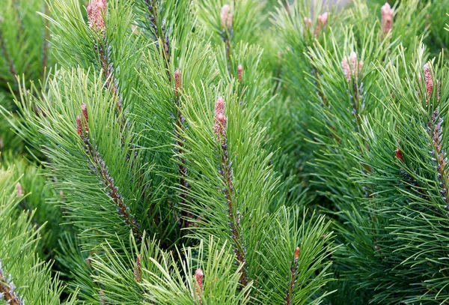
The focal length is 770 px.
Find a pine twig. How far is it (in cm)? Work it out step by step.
Pixel: (230, 188)
Endpoints: (218, 98), (245, 285)
Span in the image = √((245 - 218)² + (285 - 98)²) = 189 px
True span ≈ 14.4 cm
Distance = focal length × true span / span in the image = 770 × 14.4 / 189 = 58.7 cm
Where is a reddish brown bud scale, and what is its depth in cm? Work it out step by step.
Pixel: (220, 118)
Endpoints: (219, 136), (220, 97)
Span in the image = √((220 - 219)² + (136 - 97)²) = 39 px
True span ≈ 2.9 cm
Distance = focal length × true span / span in the image = 770 × 2.9 / 39 = 57.3 cm
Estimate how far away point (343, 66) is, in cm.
69.6
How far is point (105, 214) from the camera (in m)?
0.638
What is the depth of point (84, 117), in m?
0.578
